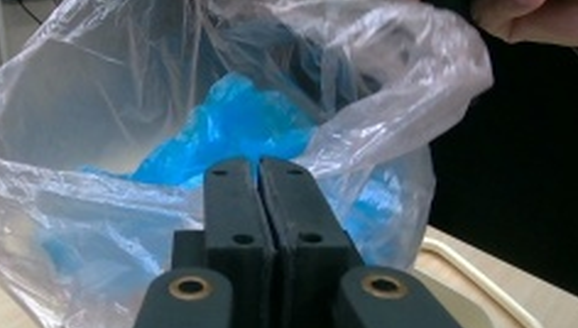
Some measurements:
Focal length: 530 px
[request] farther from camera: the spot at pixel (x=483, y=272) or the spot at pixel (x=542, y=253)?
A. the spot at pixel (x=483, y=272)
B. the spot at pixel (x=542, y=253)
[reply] B
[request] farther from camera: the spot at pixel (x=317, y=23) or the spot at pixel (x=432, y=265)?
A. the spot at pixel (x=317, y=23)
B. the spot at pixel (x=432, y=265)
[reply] B
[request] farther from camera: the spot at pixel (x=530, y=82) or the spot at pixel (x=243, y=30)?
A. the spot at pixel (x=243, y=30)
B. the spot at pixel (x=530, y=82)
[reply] B
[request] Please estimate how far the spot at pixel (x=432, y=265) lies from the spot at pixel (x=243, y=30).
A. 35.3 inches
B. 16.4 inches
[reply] B
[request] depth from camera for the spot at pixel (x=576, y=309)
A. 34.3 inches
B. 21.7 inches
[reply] B
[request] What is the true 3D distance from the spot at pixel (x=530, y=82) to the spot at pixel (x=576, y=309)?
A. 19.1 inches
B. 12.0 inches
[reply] A
